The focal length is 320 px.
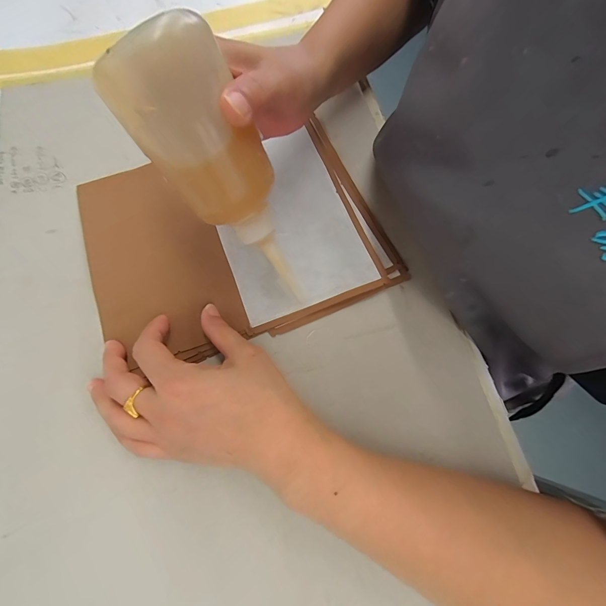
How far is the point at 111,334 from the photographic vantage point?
25.3 cm

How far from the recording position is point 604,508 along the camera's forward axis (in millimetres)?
446

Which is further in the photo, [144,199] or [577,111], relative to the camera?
[144,199]

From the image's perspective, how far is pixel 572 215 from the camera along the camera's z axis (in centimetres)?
13.9

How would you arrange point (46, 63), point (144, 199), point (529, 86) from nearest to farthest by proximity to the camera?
point (529, 86) → point (144, 199) → point (46, 63)

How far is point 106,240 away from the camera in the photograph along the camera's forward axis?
274 millimetres

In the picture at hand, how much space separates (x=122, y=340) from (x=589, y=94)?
1.017ft

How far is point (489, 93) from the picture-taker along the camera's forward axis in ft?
0.546

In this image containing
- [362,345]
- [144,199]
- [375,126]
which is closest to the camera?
[362,345]

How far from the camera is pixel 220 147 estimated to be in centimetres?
16.7

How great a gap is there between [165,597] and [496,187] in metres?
0.307

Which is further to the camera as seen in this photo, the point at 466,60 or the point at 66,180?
the point at 66,180

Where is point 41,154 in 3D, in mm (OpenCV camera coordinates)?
(-251, -143, 311)

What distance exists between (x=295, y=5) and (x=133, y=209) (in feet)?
1.039

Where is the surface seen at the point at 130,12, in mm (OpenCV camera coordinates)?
(-214, -361, 403)

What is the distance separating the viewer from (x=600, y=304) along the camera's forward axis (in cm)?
14.0

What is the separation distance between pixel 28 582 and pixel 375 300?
0.296m

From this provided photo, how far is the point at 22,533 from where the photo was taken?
0.212 m

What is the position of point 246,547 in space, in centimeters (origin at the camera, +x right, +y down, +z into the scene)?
(-3.6, 15.4, 20.4)

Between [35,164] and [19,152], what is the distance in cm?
2.4

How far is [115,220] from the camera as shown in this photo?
0.279 meters

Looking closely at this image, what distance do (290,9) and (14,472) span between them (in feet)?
1.692

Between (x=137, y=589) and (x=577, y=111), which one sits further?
(x=137, y=589)
